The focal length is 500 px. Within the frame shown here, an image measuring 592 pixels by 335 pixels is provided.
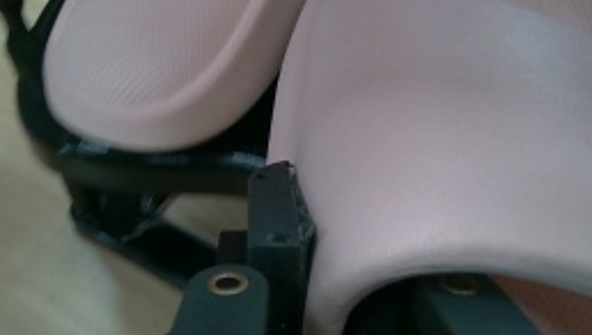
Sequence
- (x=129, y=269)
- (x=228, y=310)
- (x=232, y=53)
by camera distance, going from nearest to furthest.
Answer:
(x=228, y=310), (x=232, y=53), (x=129, y=269)

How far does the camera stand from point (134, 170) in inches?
7.14

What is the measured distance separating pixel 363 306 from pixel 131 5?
13.7 centimetres

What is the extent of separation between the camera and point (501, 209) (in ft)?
0.252

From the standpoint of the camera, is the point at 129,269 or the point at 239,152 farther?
the point at 129,269

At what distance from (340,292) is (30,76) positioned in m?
0.180

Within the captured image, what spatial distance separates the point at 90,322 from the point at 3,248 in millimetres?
77

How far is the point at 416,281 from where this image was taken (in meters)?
0.074

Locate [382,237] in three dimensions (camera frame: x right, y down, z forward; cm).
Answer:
(1.3, 1.0, 7.6)

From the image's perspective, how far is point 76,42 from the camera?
168mm

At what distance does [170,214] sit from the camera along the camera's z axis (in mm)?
299

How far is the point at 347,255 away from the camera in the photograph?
0.077m

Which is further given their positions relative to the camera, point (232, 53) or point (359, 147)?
point (232, 53)

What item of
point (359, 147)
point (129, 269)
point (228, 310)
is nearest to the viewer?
point (228, 310)

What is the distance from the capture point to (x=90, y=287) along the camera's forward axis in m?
0.264

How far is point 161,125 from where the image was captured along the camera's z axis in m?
0.160

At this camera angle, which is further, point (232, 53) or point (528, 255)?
point (232, 53)

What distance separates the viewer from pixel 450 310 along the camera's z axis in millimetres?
66

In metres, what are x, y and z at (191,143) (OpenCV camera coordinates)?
(-0.035, -0.008, 0.167)

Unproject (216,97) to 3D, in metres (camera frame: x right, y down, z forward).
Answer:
(-0.026, -0.023, 0.162)

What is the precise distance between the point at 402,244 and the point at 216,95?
104mm

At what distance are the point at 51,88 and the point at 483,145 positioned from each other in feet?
0.477
